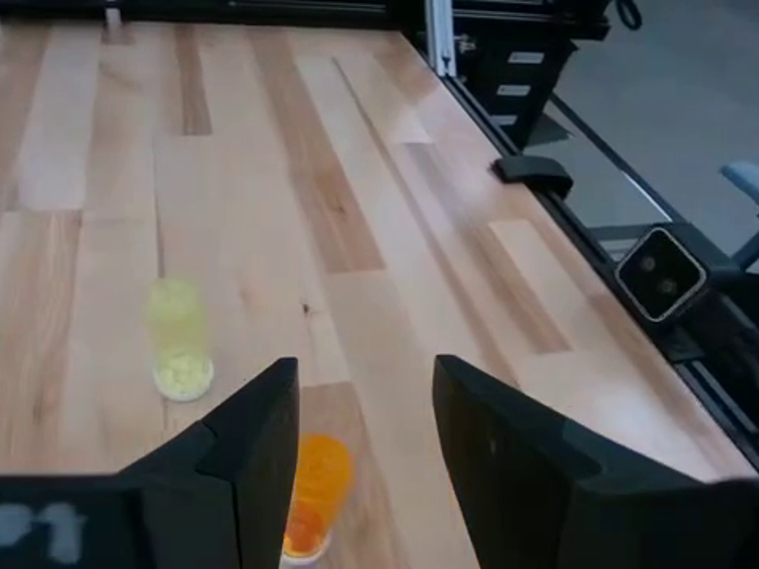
What's the minimum gripper opening that fits around the pale yellow pill bottle at (175,308)? [inches] No need to be exact. Answer in JSON. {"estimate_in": 1}
How far does the pale yellow pill bottle at (175,308) lie from the point of view of this shot? [inches] No need to be exact. Answer in JSON. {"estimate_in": 8}
